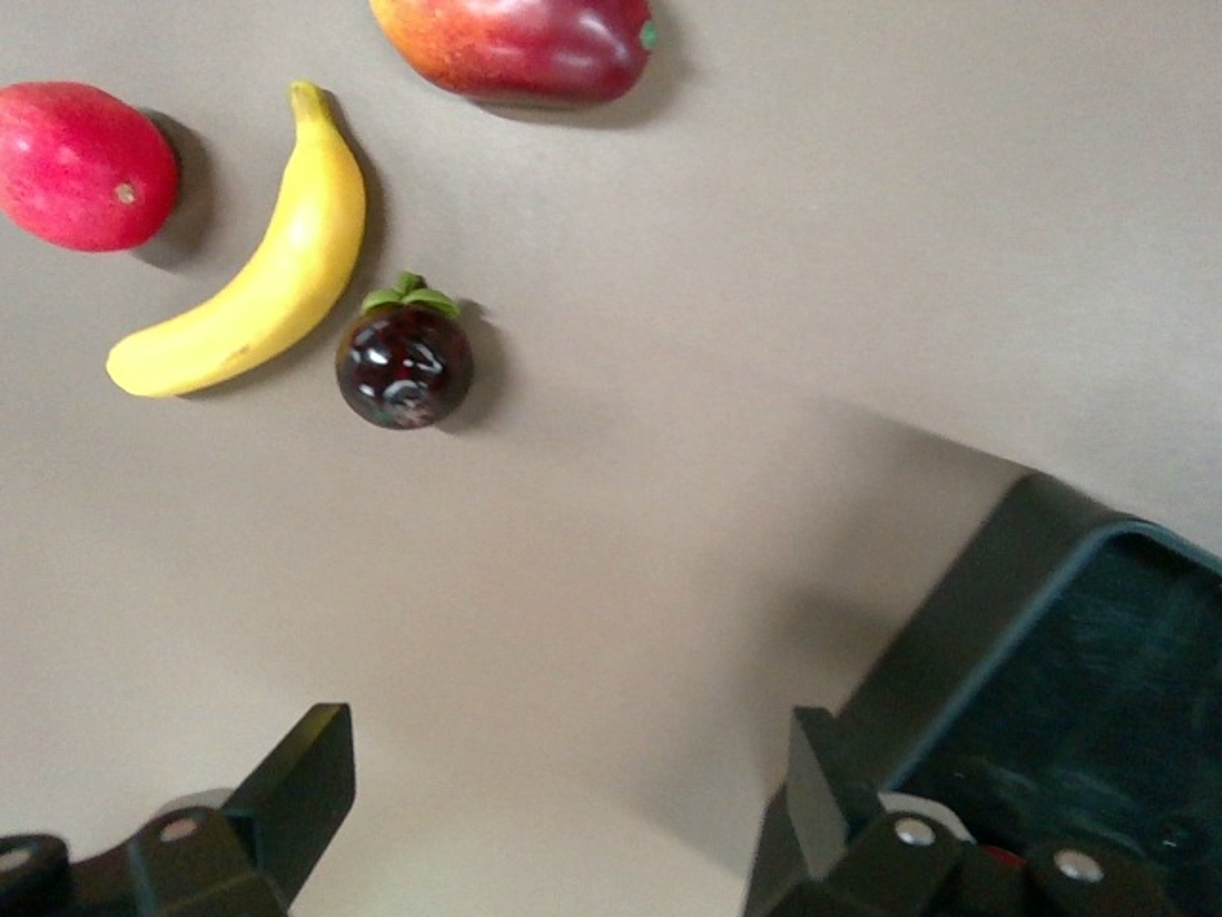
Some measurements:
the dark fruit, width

2 inches

